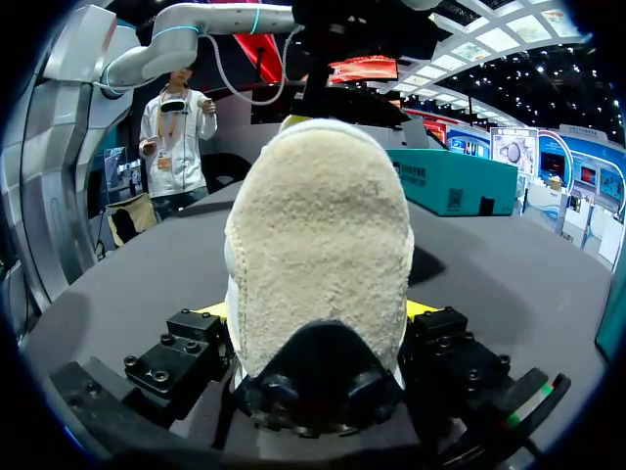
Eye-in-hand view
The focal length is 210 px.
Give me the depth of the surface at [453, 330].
It's about 0.061 m away.
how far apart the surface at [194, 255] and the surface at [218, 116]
I get 2.722 m.
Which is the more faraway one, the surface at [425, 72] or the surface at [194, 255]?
The surface at [425, 72], it's more distant.
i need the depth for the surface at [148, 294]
Maybe 0.151 m.
